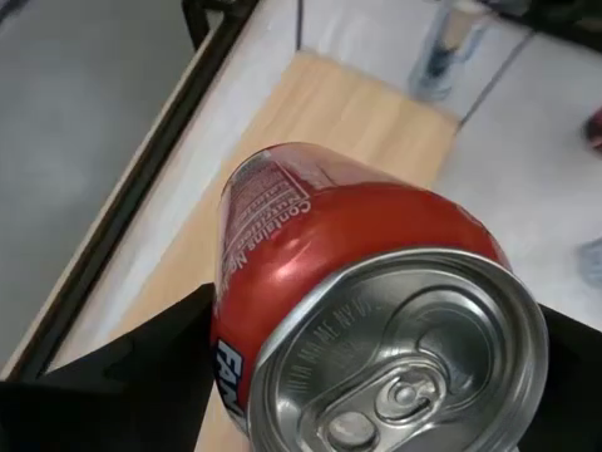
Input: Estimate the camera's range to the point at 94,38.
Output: It's about 1.545 meters away.
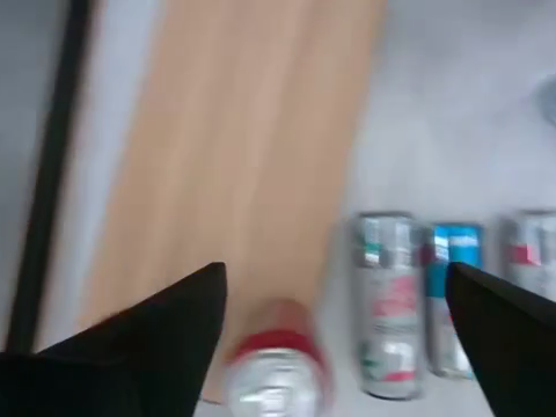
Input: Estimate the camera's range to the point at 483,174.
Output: It's about 0.366 meters away.
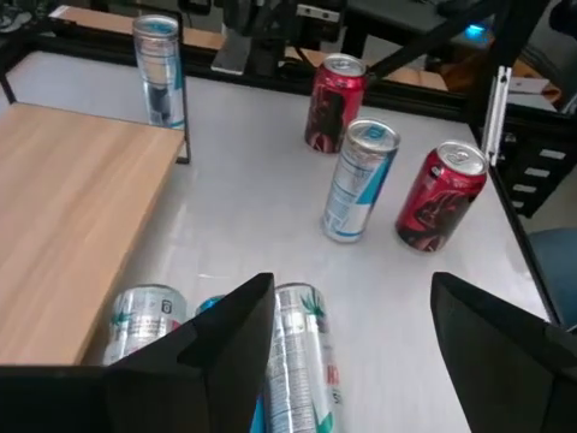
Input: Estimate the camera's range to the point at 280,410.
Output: It's about 0.277 meters away.
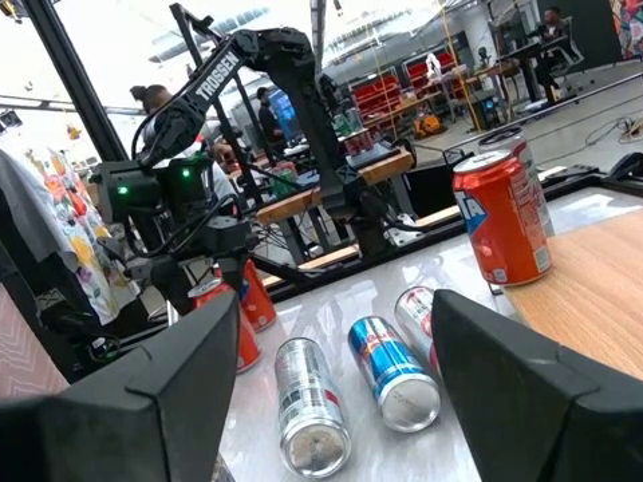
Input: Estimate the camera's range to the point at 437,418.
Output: It's about 0.362 meters away.
